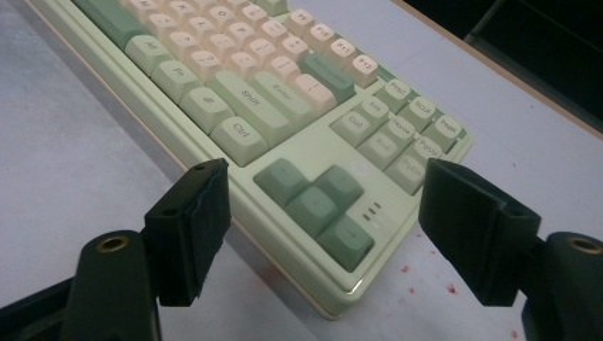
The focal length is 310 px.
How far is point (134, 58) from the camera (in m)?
0.159
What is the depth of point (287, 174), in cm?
13.6
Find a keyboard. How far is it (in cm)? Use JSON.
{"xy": [256, 90], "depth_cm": 16.7}
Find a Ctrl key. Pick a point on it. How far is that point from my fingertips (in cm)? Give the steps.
Where the fingertips would meet: at (325, 188), depth ~ 11.2 cm
Ctrl key: at (239, 139), depth ~ 13.9 cm
Ahead = object depth - fingertip depth = 13.9 - 11.2 = 2.7 cm
Right of the fingertips ~ -3.6 cm
Down from the fingertips ~ -2.0 cm
Distance = sqrt(ahead**2 + right**2 + down**2) = sqrt(2.7**2 + (-3.6)**2 + (-2.0)**2) = 4.9 cm
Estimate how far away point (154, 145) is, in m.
0.157
